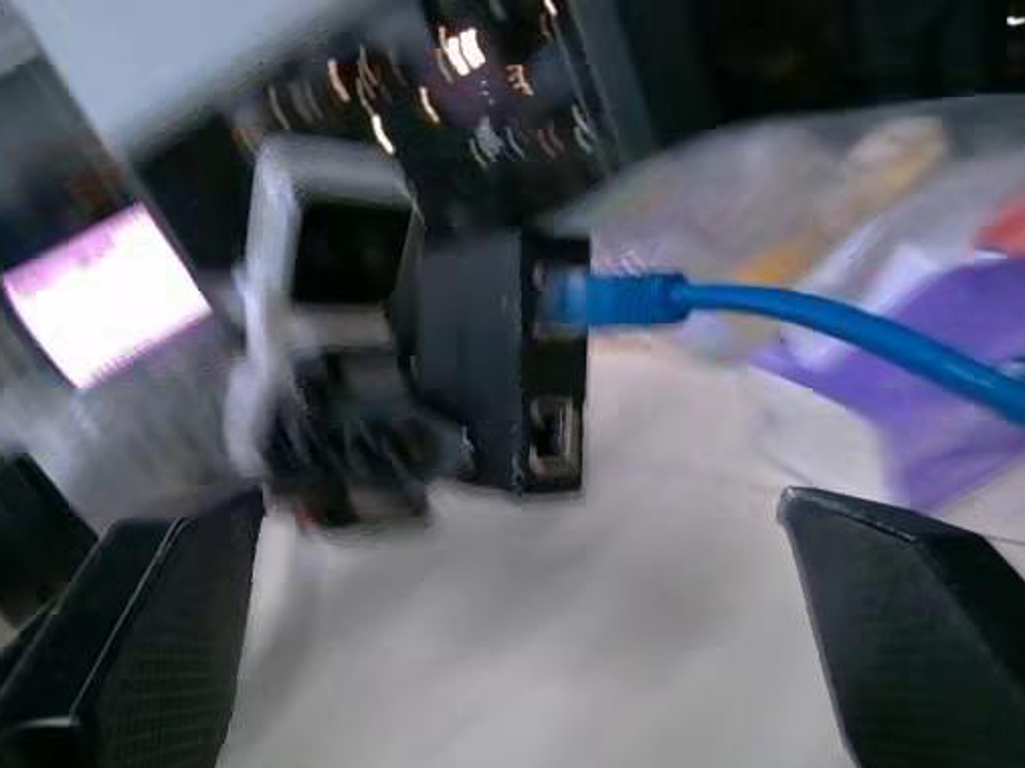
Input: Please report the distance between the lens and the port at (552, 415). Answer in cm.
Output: 19 cm
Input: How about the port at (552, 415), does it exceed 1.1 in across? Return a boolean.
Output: False
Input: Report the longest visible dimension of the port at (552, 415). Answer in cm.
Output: 2 cm
